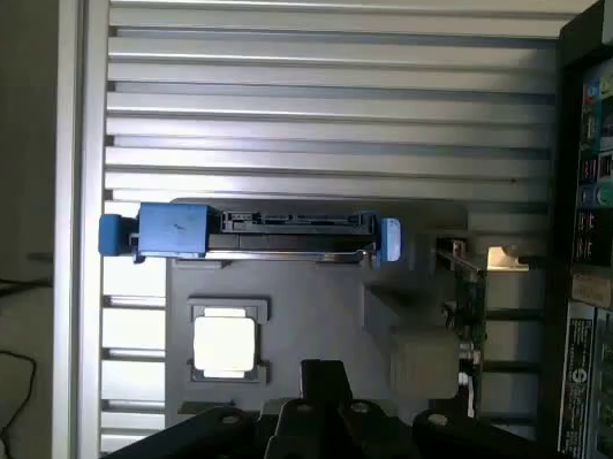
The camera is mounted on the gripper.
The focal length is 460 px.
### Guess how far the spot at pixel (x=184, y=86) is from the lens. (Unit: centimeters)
33 centimeters.

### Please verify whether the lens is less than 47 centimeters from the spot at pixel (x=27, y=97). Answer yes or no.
No.

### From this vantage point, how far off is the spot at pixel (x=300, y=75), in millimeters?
331 millimeters.

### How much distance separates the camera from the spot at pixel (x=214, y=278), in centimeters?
32 centimeters.

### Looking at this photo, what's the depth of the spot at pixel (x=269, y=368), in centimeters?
32 centimeters.

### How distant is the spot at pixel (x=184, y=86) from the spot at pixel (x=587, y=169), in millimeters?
283 millimeters.

